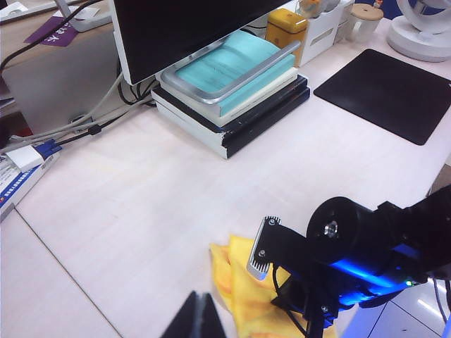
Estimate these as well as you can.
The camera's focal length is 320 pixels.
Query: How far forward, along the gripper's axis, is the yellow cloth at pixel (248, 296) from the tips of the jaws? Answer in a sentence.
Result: Along the gripper's pointing direction, the yellow cloth at pixel (248, 296) lies ahead of the fingertips by 233 mm.
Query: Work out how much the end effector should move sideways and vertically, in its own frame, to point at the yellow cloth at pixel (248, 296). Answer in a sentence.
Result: To center the yellow cloth at pixel (248, 296) on the tool axis, the gripper moves 30 mm right and 281 mm down.
